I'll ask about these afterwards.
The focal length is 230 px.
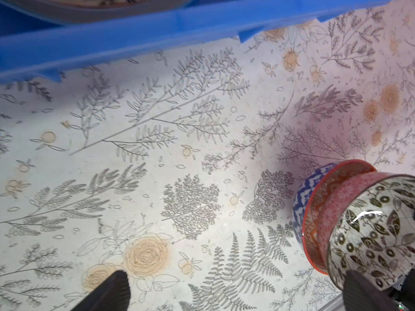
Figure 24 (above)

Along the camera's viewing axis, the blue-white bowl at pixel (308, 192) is 0.214m out.
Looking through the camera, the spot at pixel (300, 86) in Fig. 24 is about 0.252m away.
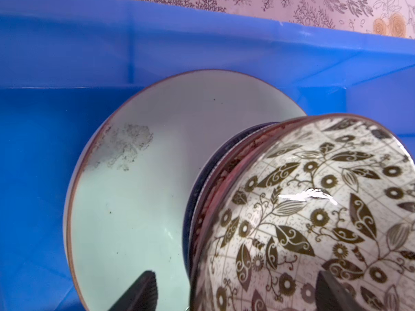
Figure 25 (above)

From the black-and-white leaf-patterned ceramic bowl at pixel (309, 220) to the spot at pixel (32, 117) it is 0.196m.
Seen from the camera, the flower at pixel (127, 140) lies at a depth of 0.158m.
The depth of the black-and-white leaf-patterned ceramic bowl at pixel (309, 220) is 0.139m.
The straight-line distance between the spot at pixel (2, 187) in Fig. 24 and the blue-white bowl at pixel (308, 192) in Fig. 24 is 0.251m.
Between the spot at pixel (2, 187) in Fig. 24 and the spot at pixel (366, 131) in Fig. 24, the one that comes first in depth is the spot at pixel (2, 187) in Fig. 24.
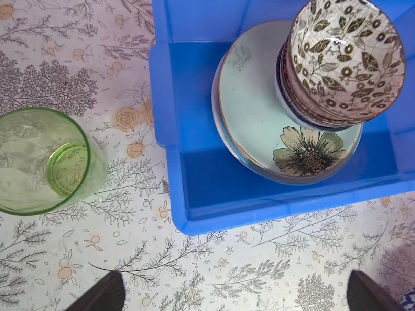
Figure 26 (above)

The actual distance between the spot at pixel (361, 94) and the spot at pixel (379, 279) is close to 0.267m.
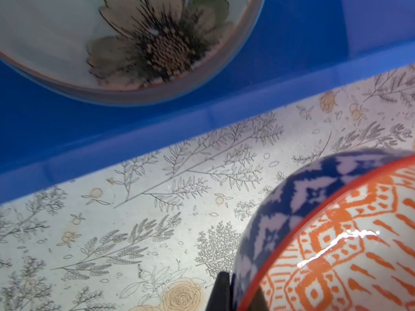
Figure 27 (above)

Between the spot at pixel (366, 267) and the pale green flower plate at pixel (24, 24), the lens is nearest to the spot at pixel (366, 267).
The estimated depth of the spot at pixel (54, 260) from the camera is 0.218m.
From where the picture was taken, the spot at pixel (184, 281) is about 0.237m away.
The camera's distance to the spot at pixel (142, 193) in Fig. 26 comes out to 0.303m.
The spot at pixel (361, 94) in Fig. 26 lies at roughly 0.219m from the camera.
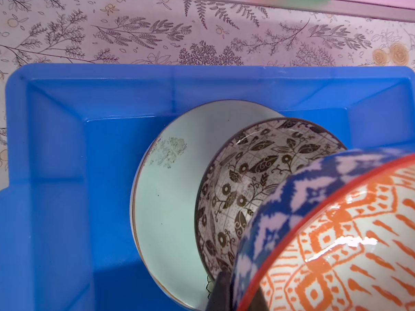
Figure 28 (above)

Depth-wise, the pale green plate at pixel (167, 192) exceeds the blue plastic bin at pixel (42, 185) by 0.057m.
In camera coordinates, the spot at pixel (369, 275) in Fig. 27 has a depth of 0.121m.
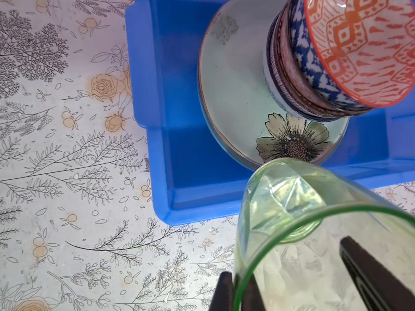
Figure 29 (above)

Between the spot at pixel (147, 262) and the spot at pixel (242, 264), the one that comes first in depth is the spot at pixel (242, 264).
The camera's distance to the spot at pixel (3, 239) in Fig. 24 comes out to 0.201m.
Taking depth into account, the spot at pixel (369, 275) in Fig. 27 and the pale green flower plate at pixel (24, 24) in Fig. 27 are 0.242m apart.
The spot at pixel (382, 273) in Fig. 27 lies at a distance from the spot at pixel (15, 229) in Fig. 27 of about 0.267m.
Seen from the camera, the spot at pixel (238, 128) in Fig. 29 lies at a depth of 0.255m.
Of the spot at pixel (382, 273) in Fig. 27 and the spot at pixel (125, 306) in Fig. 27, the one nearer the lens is the spot at pixel (382, 273) in Fig. 27.
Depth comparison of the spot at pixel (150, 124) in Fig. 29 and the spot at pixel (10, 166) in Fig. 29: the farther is the spot at pixel (10, 166) in Fig. 29.
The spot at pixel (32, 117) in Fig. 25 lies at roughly 0.174m from the camera.
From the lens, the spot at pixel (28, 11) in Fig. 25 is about 0.093m away.
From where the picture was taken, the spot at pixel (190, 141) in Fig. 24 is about 0.228m away.
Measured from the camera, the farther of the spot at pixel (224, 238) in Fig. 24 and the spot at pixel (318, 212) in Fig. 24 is the spot at pixel (224, 238) in Fig. 24.
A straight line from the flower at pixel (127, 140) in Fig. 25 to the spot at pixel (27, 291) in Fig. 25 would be 0.121m long.
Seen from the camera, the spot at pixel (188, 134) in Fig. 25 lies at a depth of 0.174m.
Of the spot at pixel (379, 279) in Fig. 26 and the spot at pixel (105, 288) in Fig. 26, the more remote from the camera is the spot at pixel (379, 279) in Fig. 26.
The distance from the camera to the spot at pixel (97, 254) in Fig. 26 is 0.289m.
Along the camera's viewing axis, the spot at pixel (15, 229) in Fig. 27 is 0.211m out.
